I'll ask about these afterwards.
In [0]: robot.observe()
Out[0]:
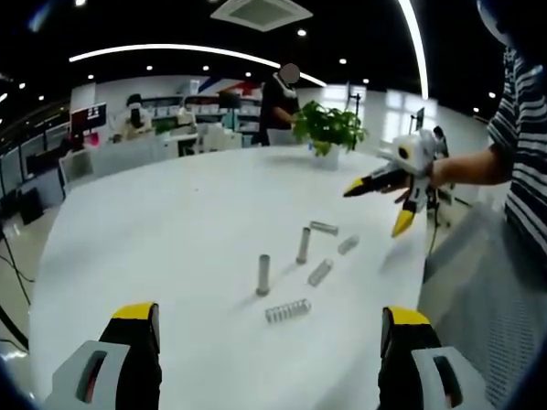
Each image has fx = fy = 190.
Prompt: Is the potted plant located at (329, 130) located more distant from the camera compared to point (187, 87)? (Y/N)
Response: N

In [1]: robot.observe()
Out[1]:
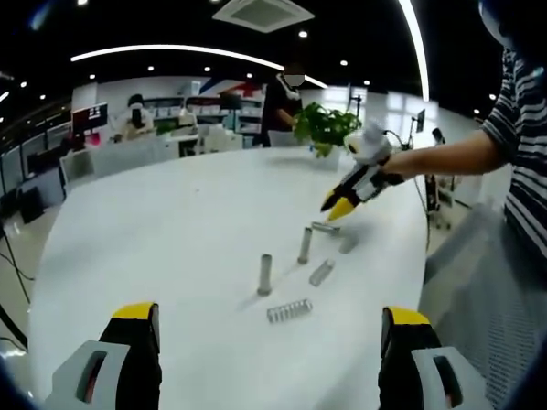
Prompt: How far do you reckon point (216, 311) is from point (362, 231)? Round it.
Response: Approximately 33 centimeters

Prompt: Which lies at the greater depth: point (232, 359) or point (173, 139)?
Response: Point (173, 139)

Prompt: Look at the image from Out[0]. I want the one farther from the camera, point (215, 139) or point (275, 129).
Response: Point (215, 139)

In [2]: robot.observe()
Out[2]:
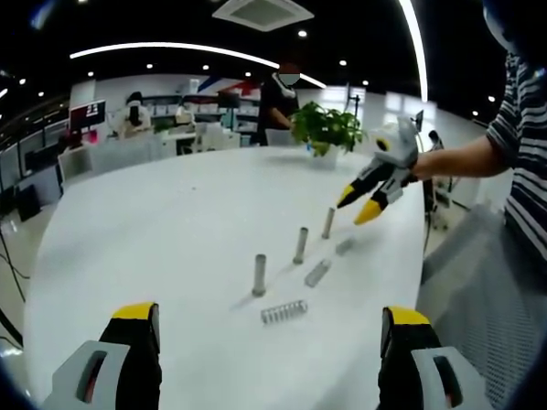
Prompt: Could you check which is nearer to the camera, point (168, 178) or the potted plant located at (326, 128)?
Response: Point (168, 178)

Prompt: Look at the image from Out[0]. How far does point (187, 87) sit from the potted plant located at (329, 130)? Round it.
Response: Approximately 458 centimeters

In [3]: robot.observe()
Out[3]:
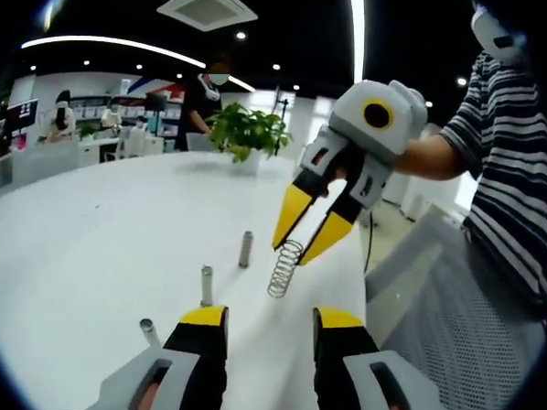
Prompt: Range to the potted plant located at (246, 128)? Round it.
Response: Approximately 80 centimeters

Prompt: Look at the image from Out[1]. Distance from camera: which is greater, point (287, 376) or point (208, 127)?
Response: Point (208, 127)

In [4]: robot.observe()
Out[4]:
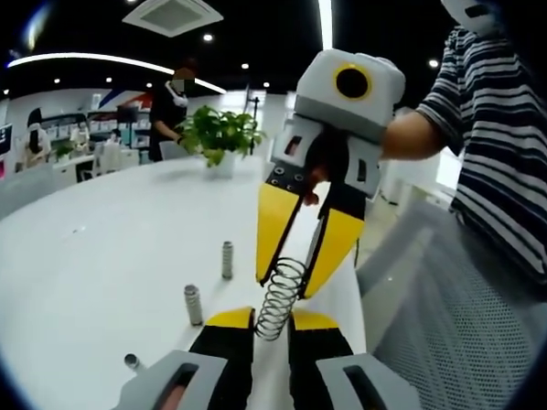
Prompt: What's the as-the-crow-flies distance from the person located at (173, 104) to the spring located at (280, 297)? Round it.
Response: Approximately 150 centimeters

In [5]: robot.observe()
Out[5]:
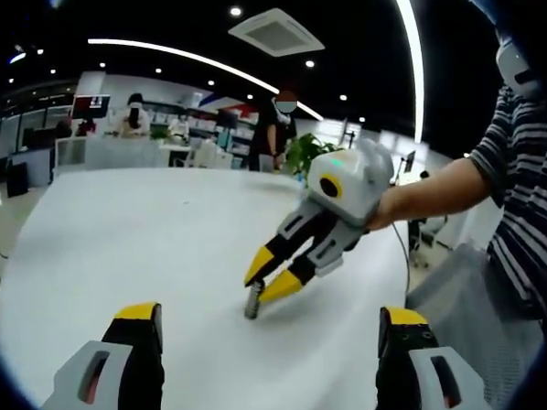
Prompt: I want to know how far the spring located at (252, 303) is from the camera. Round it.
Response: Approximately 20 centimeters

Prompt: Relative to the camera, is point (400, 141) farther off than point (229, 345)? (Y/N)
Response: Y

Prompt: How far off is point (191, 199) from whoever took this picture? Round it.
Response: Approximately 57 centimeters

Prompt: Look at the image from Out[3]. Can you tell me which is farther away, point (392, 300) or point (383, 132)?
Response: Point (392, 300)

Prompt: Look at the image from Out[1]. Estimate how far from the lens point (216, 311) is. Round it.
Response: Approximately 19 centimeters

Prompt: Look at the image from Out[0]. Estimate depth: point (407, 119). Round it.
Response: Approximately 337 centimeters

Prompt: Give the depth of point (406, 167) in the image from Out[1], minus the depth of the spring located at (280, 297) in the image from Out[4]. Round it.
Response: 21 centimeters

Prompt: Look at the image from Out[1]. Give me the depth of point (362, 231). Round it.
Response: Approximately 38 centimeters

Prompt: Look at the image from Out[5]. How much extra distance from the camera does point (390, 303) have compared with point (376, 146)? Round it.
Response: Approximately 11 centimeters

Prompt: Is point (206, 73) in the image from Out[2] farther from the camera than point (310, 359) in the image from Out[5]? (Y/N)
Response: Y

